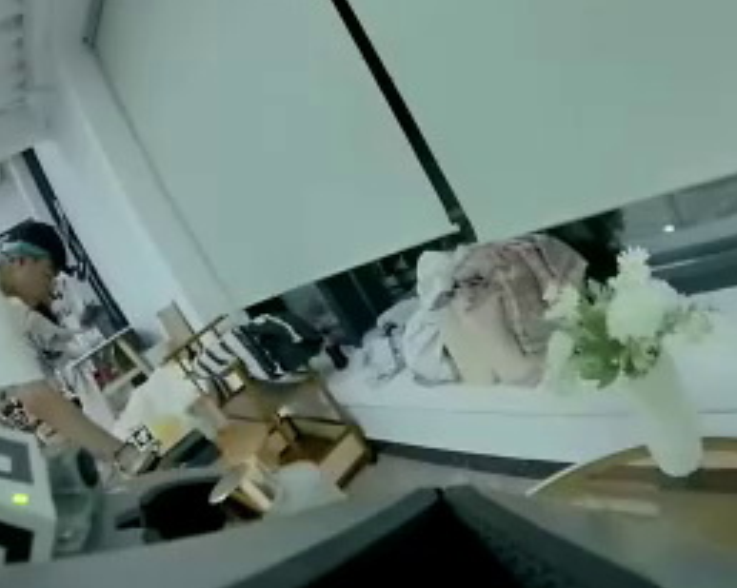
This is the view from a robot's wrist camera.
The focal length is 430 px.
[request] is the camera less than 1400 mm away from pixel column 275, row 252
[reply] No.
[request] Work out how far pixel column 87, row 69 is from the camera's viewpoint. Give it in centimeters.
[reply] 230.4 cm.
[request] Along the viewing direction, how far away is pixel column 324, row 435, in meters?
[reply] 2.006 m.
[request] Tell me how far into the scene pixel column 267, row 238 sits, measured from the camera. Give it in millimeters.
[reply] 1886 mm.
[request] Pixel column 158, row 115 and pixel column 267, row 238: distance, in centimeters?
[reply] 93.1 cm.
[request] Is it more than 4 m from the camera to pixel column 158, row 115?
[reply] No.
